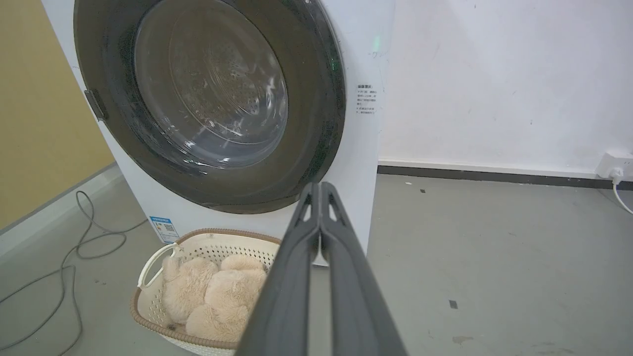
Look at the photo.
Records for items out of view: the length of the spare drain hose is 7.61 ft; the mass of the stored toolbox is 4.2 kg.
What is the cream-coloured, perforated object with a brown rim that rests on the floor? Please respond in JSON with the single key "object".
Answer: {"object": "basket"}
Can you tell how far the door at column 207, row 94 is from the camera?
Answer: 47.9 cm
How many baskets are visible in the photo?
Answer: One basket.
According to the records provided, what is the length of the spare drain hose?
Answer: The spare drain hose is recorded as 7.61 ft long.
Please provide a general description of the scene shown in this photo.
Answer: A white front-loading appliance with a round, dark-rimmed door stands on a grey floor against a pale wall. In front of it is a basket holding fluffy beige items, and a cable lies along the floor at the left. Dark gripper fingers extend into the view from the bottom.
